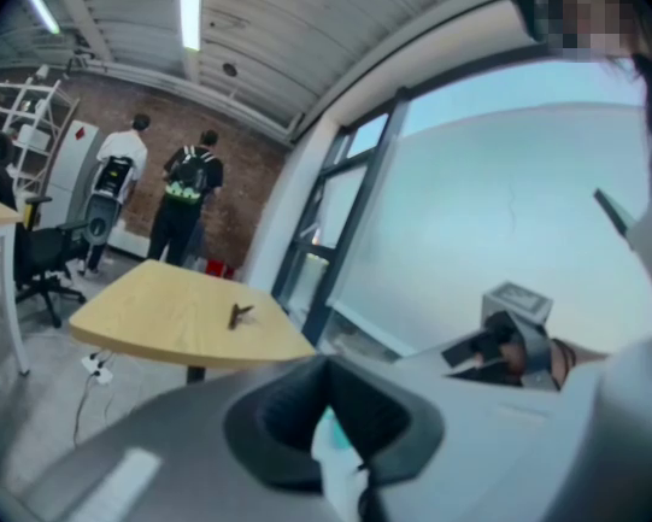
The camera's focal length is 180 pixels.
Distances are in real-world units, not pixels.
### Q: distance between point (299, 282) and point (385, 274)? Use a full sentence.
A string stretched from point (299, 282) to point (385, 274) would measure 1260 mm.

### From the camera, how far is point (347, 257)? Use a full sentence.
By my estimate, point (347, 257) is 1187 mm from the camera.

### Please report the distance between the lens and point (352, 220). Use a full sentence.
Along the camera's viewing axis, point (352, 220) is 1162 mm out.

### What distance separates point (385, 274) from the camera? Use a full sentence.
Point (385, 274) lies at roughly 972 mm from the camera.

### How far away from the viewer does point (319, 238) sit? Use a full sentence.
The photo places point (319, 238) at a depth of 1824 mm.

